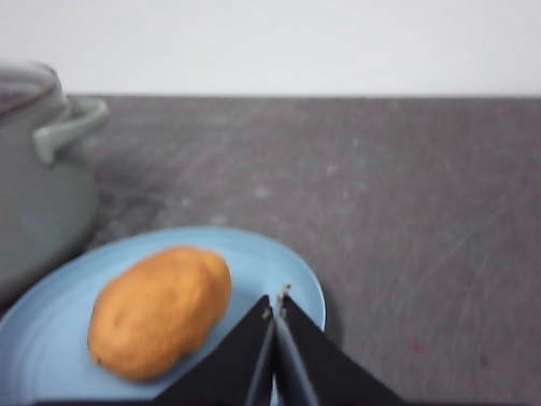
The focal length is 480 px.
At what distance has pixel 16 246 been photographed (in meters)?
0.326

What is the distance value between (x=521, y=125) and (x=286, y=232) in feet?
1.182

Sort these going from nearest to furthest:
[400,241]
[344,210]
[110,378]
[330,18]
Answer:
[110,378], [400,241], [344,210], [330,18]

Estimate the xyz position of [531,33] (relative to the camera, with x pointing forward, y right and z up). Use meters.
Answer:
(0.664, 0.355, 0.230)

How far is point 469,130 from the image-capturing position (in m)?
0.593

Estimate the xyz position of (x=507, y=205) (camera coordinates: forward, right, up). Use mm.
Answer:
(429, 209, -2)

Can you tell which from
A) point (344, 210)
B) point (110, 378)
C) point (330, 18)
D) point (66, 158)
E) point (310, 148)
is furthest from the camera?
point (330, 18)

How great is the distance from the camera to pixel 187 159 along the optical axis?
58.0 centimetres

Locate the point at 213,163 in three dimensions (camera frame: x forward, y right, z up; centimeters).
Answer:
(56.5, -6.6, 4.6)

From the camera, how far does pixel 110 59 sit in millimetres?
839

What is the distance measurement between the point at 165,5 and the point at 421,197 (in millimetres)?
534

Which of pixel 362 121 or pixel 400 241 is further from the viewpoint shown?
pixel 362 121

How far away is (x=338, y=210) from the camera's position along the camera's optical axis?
0.445 metres

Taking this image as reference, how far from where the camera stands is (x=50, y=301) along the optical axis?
0.331m

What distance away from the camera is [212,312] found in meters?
0.290

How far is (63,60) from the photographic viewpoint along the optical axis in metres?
0.861

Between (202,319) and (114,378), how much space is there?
0.203ft

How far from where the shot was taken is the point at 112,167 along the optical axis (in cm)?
57.1

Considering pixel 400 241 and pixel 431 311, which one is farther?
pixel 400 241

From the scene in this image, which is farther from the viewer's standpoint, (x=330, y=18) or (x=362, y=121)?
(x=330, y=18)

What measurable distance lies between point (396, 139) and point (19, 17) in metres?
0.675

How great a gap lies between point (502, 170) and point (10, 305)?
45.6 centimetres

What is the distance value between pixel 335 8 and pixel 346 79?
10.4 centimetres
